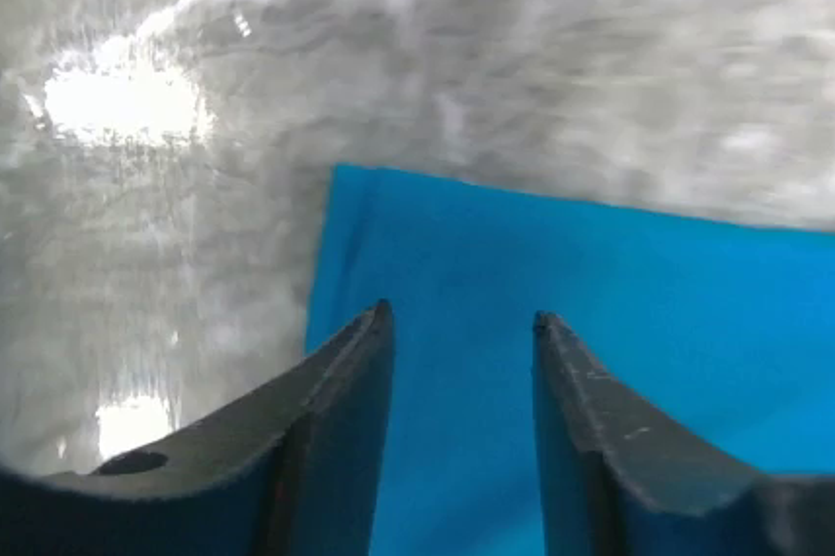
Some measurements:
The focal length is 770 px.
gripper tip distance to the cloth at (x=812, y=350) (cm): 12.1
